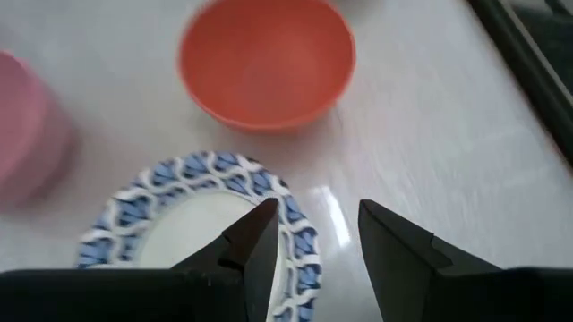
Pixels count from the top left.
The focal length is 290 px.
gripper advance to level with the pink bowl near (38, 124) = 14.4 centimetres
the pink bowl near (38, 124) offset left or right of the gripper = 22.7 centimetres left
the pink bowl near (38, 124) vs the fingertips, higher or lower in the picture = higher
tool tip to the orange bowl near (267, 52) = 27.3 centimetres
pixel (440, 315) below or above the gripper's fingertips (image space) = below
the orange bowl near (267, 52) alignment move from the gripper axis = 3.8 centimetres left / 5.7 centimetres up
